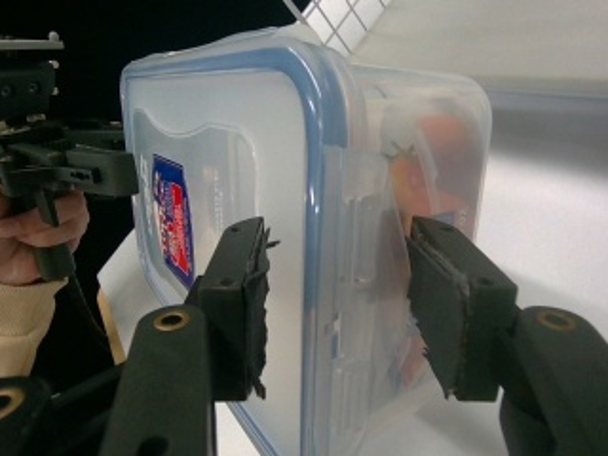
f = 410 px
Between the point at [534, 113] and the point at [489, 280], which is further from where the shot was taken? the point at [534, 113]
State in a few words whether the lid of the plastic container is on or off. On the container
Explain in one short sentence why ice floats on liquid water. Ice floats because it is less dense than liquid water.
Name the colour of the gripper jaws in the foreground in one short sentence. The gripper jaws are black.
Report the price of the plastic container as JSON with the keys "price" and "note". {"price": null, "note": "The price can't be told from the photo."}
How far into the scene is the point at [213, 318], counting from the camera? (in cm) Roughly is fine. 7 cm
